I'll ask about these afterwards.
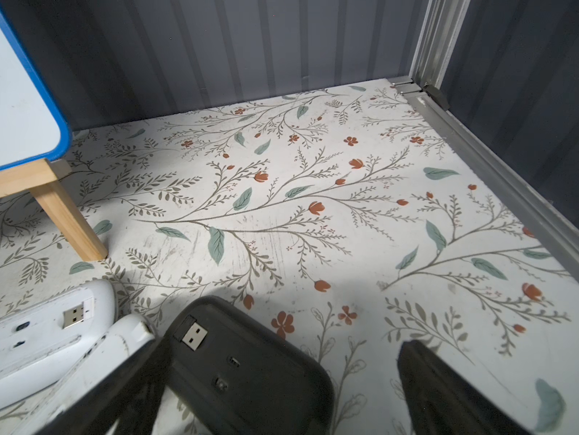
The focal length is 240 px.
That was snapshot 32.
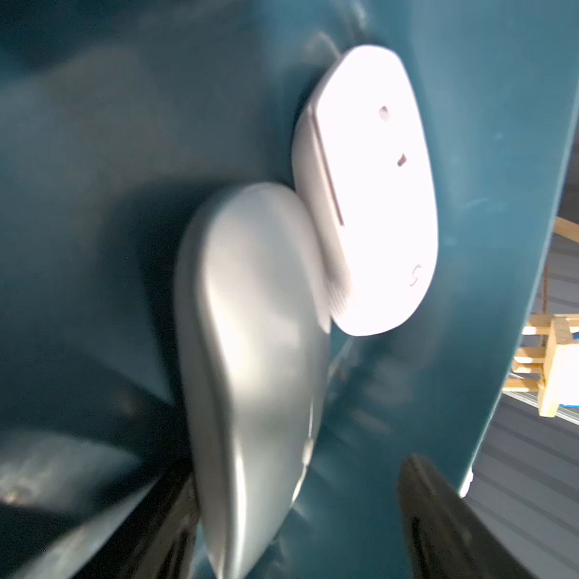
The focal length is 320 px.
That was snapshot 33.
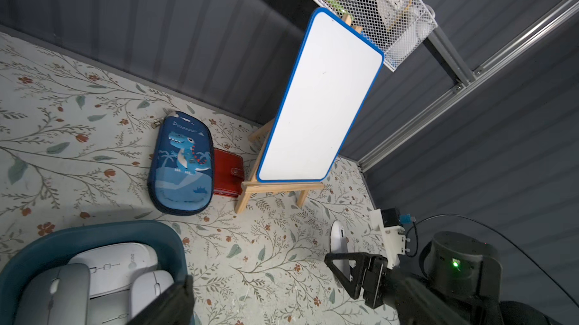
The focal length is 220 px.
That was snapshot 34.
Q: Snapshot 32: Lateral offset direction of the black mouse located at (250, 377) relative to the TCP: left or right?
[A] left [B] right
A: [A] left
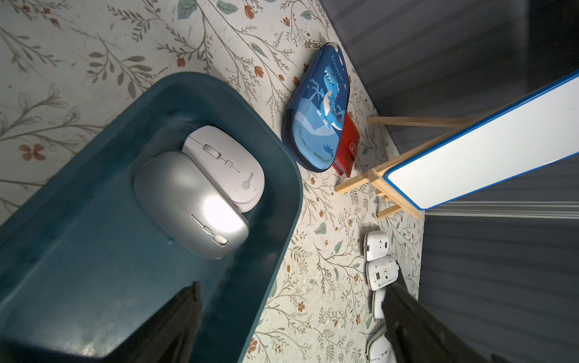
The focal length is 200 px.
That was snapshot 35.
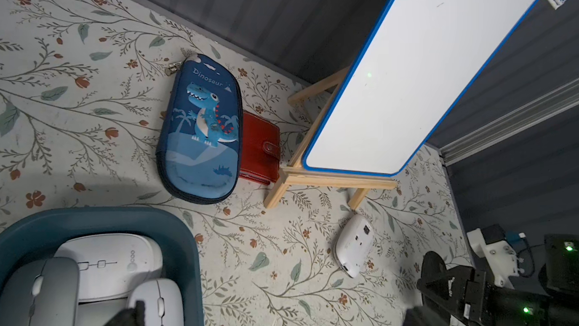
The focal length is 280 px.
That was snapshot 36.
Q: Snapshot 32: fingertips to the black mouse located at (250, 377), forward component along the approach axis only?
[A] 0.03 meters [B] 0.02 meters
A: [B] 0.02 meters
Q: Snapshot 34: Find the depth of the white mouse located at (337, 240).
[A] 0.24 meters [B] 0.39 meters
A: [B] 0.39 meters
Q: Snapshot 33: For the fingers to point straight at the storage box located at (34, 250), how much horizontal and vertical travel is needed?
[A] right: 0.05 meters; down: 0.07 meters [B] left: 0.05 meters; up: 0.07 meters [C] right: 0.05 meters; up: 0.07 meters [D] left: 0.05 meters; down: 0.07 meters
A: [B] left: 0.05 meters; up: 0.07 meters
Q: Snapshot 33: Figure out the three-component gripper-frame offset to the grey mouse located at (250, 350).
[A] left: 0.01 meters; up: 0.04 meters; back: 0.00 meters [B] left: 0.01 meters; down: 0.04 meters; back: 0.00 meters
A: [A] left: 0.01 meters; up: 0.04 meters; back: 0.00 meters
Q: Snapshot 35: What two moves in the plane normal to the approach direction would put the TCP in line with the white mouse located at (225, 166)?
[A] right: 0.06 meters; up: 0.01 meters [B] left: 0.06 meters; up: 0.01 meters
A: [B] left: 0.06 meters; up: 0.01 meters
